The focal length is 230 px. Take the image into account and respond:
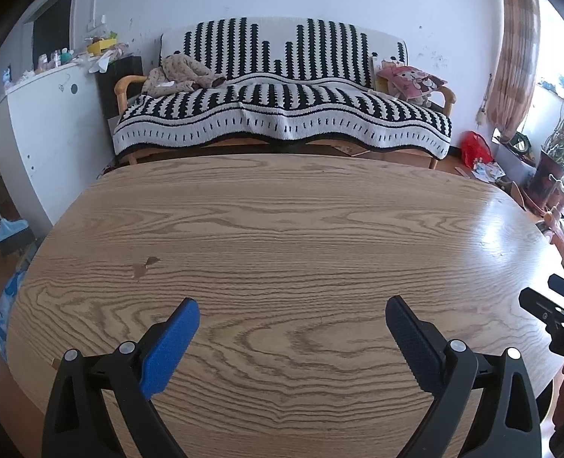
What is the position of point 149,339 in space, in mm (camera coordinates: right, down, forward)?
(-51, 41, 70)

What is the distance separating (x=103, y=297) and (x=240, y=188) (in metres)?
0.270

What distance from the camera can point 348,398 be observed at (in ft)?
0.511

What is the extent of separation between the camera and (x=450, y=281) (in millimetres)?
243

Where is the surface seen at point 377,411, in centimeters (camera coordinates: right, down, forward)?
(8.3, 16.1, 14.3)

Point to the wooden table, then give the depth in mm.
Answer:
(289, 231), 306 mm

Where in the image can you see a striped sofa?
(282, 114)

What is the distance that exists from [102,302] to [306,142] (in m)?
0.901

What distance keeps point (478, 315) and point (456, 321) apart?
47 mm

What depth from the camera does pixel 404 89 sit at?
37.77 inches

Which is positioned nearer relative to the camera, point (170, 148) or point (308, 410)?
point (308, 410)

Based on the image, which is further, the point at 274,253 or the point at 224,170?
the point at 224,170

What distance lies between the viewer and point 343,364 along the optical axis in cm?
18.1

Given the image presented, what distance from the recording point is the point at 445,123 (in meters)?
0.881

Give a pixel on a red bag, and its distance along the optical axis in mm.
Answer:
[475, 148], 1554 mm

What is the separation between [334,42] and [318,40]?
0.340 feet

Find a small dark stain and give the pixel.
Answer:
(145,265)

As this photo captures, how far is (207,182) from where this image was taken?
15.41 inches

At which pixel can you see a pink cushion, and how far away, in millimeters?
[410, 80], 929 millimeters

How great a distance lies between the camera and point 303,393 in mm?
161

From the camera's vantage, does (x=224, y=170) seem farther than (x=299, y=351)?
Yes

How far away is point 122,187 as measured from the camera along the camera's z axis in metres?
0.387
